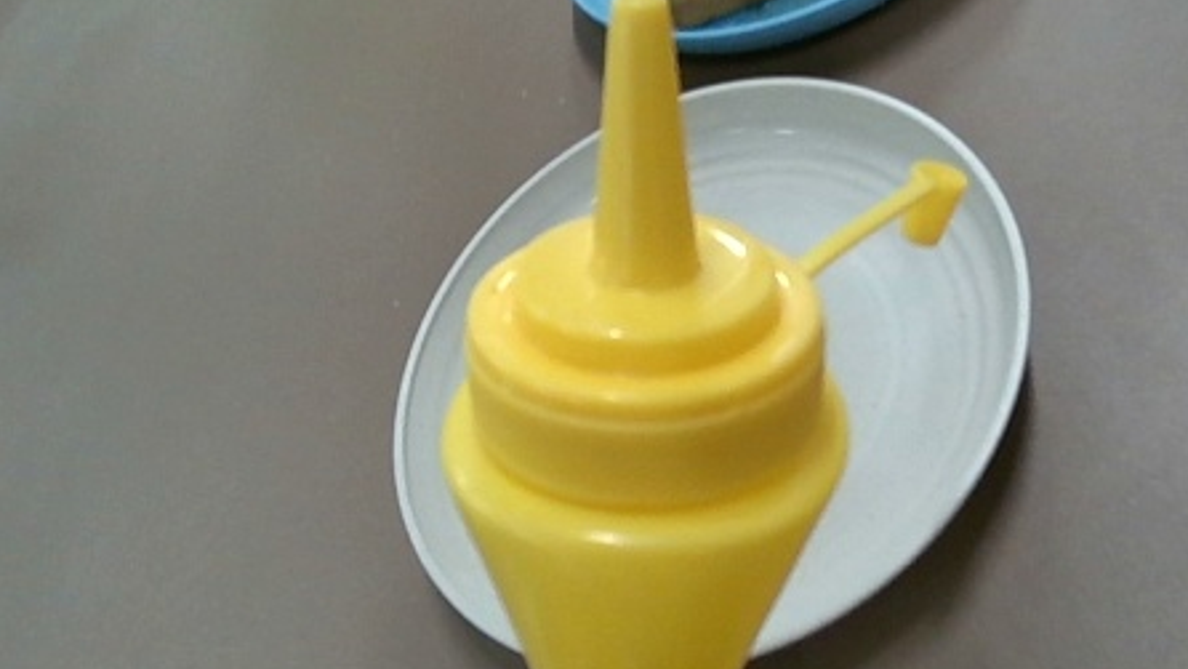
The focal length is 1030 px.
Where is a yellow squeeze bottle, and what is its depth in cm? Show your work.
Pixel: (645, 441)
Opposite edges: (447, 415), (800, 551)
Size in pixels = √((800 − 447)² + (551 − 415)²) = 378 px
Actual size ≈ 4.0 cm
Distance from the camera = focal length × actual size ÷ size in pixels = 1030 × 4.0 ÷ 378 = 10.9 cm
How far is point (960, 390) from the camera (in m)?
0.28
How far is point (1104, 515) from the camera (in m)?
0.26
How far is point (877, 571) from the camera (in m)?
0.25
